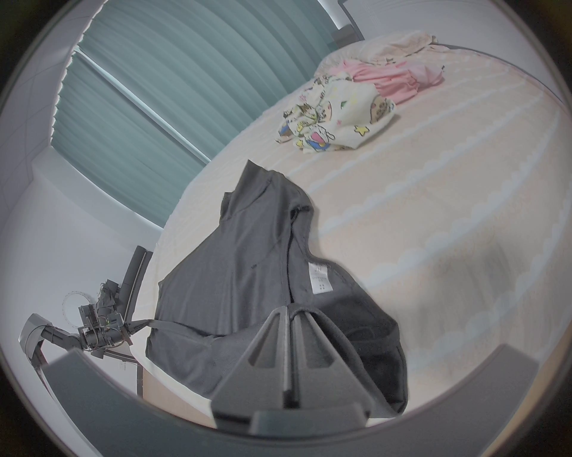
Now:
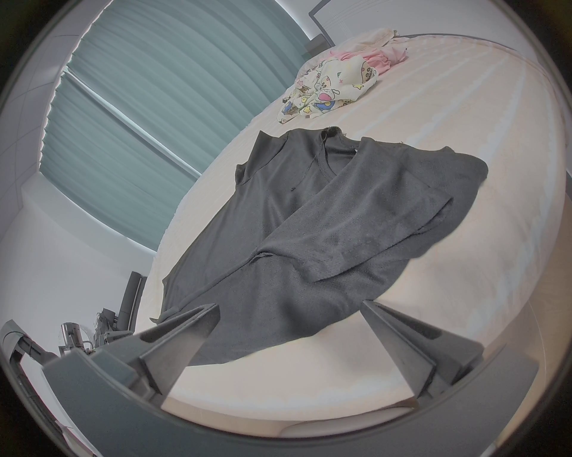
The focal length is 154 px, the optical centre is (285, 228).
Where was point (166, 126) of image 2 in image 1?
[176, 109]
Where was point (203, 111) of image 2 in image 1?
[215, 96]
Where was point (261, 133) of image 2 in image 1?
[249, 161]
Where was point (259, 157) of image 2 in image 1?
[244, 192]
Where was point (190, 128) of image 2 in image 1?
[201, 113]
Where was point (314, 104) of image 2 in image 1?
[307, 140]
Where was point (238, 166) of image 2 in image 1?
[225, 194]
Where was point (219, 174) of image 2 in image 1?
[217, 179]
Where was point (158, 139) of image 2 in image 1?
[168, 121]
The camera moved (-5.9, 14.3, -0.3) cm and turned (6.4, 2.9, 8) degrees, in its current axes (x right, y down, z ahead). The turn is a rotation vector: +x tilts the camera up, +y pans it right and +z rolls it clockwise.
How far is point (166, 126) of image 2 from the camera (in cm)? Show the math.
Same point in image 1: (176, 109)
Lens distortion: too large to triangulate
Depth by eye ≈ 108.4 cm
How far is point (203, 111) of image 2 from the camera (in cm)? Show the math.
Same point in image 1: (215, 96)
Lens distortion: too large to triangulate
Depth by eye ≈ 112.6 cm
